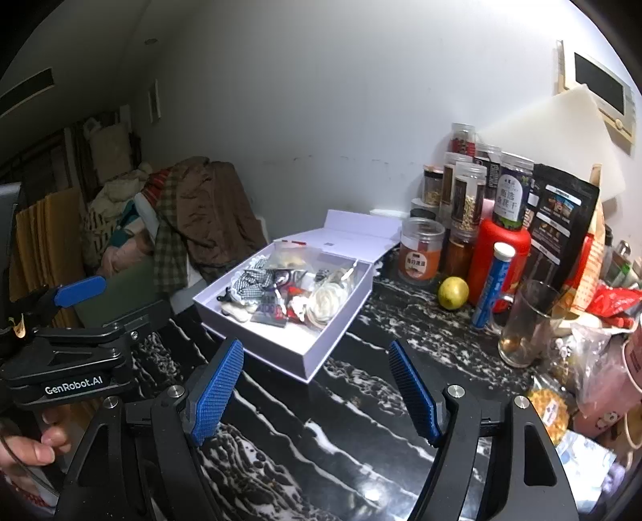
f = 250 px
Question: what is distance of the surface at [385, 202] to the camera
Answer in cm.
Answer: About 66.9 cm

Question: Looking at this photo, what's the depth of the surface at [153, 144], in cm?
Answer: About 167.0 cm

Question: camera to the surface at [433, 273] distance pls
Answer in cm.
Answer: About 44.2 cm

Question: distance from camera to the surface at [390, 209], in cm?
Answer: About 66.7 cm

Question: Who is nearer to the camera, the surface at [463, 215] or the surface at [265, 179]?
Answer: The surface at [463, 215]

Question: what depth is the surface at [244, 369] at
Answer in cm.
Answer: About 31.9 cm

Question: Say how far the surface at [463, 215] is from the surface at [390, 209]. Answer in cm.
Answer: About 31.3 cm

Question: How far off is the surface at [265, 179] from the surface at [153, 144], in cm?
Answer: About 168.1 cm

